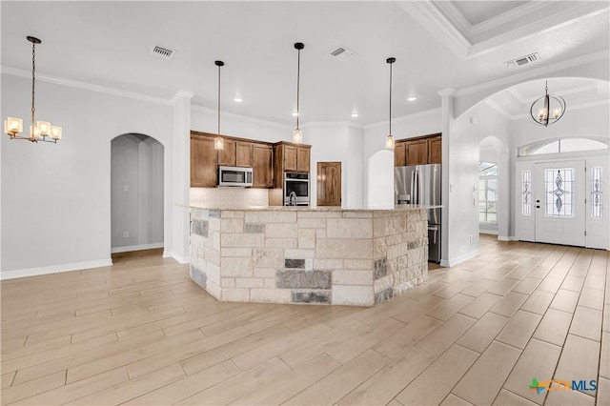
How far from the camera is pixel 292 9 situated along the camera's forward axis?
271cm

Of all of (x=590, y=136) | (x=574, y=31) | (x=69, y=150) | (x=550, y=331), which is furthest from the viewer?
(x=590, y=136)

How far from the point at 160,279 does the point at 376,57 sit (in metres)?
4.25

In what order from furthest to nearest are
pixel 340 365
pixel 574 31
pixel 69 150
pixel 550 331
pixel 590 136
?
pixel 590 136, pixel 69 150, pixel 574 31, pixel 550 331, pixel 340 365

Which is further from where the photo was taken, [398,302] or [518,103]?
[518,103]

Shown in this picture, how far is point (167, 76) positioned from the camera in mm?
4273

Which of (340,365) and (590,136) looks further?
(590,136)

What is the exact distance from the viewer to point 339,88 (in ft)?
15.6

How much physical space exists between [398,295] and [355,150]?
4572 mm

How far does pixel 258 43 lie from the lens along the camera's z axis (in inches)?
131

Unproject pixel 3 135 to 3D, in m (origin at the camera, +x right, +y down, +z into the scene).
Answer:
(-4.22, -0.94, 3.91)

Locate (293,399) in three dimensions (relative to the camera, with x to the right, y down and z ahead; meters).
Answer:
(-0.07, 1.16, 1.65)

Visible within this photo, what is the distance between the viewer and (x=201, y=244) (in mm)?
3656

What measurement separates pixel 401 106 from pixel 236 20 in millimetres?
3910

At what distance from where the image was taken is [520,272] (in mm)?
4383

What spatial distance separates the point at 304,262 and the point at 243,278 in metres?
0.72

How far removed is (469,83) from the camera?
176 inches

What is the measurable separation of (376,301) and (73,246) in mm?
4702

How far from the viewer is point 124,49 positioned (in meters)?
3.45

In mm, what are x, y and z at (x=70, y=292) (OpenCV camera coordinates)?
(-2903, 1101, 3453)

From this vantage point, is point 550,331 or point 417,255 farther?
point 417,255

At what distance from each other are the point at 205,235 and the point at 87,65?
2936mm

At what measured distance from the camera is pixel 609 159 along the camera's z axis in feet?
20.0
